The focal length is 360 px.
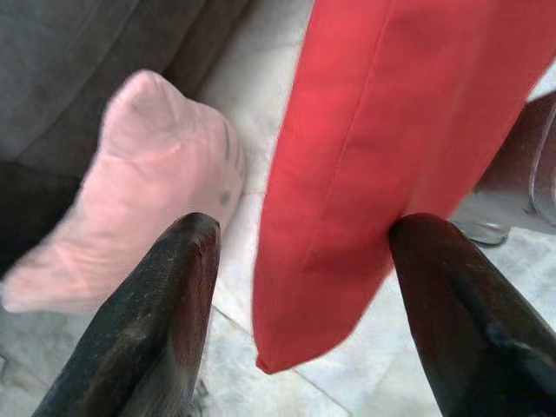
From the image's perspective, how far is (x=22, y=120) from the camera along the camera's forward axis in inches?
16.38

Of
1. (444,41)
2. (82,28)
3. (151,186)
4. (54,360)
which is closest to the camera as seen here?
(444,41)

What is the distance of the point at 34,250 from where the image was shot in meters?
0.51

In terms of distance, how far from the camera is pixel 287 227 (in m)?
0.10

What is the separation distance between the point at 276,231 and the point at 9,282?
1.794 ft

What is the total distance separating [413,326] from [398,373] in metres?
0.64

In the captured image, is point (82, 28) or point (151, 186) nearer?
point (82, 28)

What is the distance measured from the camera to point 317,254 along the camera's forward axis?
9.4 cm

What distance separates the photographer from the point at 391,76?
0.07 meters

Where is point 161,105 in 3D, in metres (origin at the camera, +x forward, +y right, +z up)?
(0.475, -0.161, 0.135)

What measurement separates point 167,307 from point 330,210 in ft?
0.15

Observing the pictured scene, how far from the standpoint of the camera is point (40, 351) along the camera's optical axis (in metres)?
0.88

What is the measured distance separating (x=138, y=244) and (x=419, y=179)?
495 mm

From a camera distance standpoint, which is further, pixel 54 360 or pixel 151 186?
pixel 54 360

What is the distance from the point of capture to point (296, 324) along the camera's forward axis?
0.11 meters

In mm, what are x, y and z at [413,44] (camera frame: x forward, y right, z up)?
(72, 27, 33)

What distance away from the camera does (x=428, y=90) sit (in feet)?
0.25

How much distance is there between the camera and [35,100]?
0.41 m

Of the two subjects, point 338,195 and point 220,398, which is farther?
point 220,398

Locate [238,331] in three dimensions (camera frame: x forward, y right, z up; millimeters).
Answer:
(731, -89, -261)

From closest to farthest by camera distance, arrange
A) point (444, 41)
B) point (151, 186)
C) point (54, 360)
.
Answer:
point (444, 41)
point (151, 186)
point (54, 360)

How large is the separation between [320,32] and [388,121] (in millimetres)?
25
